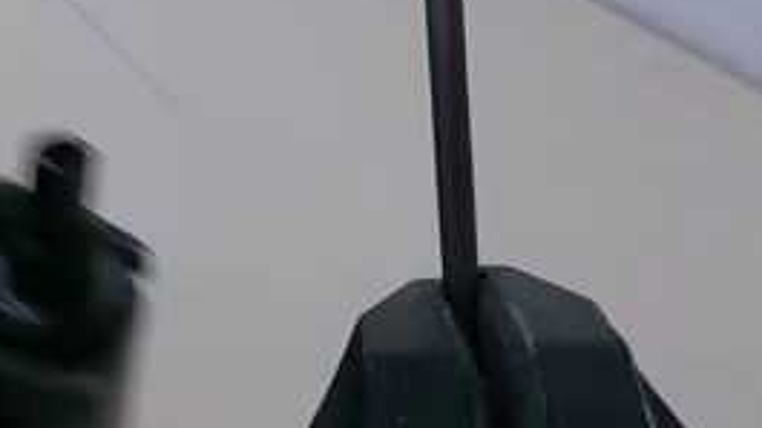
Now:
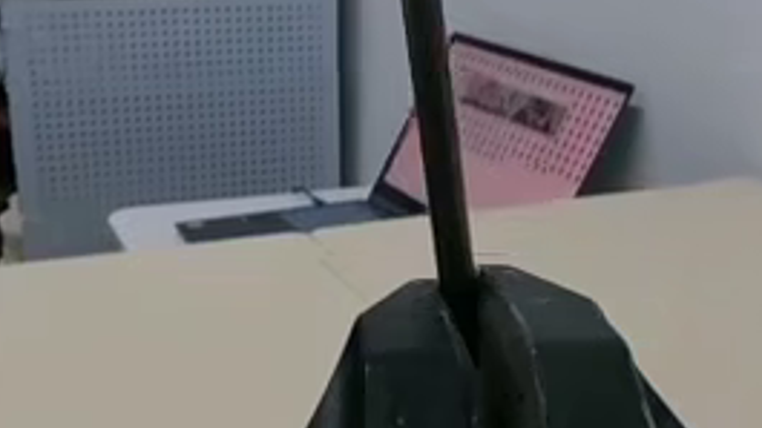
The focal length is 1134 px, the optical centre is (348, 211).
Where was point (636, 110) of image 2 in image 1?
out of view
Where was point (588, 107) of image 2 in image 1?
out of view
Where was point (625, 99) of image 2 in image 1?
out of view
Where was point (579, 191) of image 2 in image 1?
out of view
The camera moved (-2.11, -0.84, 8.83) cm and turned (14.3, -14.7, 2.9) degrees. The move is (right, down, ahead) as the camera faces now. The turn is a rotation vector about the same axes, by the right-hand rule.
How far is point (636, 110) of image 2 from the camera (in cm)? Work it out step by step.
Match in image 1: out of view, so can't triangulate
Depth ≈ 104.6 cm
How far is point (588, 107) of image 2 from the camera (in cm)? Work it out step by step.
Match in image 1: out of view, so can't triangulate
Depth ≈ 107.0 cm
